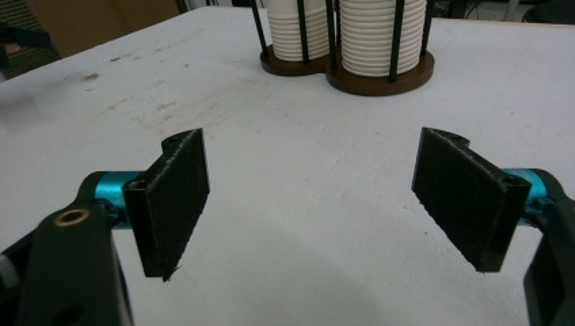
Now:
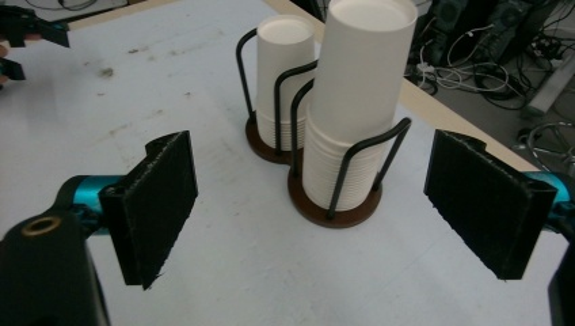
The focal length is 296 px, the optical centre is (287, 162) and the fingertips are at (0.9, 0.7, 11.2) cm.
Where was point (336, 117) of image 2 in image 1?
out of view
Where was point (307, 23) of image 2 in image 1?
out of view
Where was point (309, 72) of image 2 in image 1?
out of view
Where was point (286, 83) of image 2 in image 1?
out of view
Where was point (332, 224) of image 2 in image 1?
[399, 89]
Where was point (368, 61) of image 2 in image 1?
out of view
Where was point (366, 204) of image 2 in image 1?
[423, 64]
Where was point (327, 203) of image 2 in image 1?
[386, 67]
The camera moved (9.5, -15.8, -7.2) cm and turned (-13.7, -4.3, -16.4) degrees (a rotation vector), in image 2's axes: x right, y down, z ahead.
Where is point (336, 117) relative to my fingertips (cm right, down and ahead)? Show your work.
In image 1: out of view, so can't triangulate
Depth by eye ≈ 21.9 cm
Right of the camera = (x − centre x) × depth ÷ focal length = (336 − 287) × 21.9 ÷ 296 = 3.6 cm
Down from the camera = (y − centre y) × depth ÷ focal length = (117 − 162) × 21.9 ÷ 296 = -3.3 cm
From the fingertips = (right, down, depth) − fingertips = (3.6, -3.3, 21.9) − (0.9, 0.7, 11.2) = (2.7, -4.0, 10.7) cm
Would the fingertips close on that exact spot? no
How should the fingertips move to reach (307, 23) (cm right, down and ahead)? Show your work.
In image 1: out of view, so can't triangulate
Depth by eye ≈ 29.0 cm
Right of the camera = (x − centre x) × depth ÷ focal length = (307 − 287) × 29.0 ÷ 296 = 2.0 cm
Down from the camera = (y − centre y) × depth ÷ focal length = (23 − 162) × 29.0 ÷ 296 = -13.6 cm
From the fingertips = (right, down, depth) − fingertips = (2.0, -13.6, 29.0) − (0.9, 0.7, 11.2) = (1.1, -14.3, 17.8) cm
Would the fingertips close on that exact spot? no
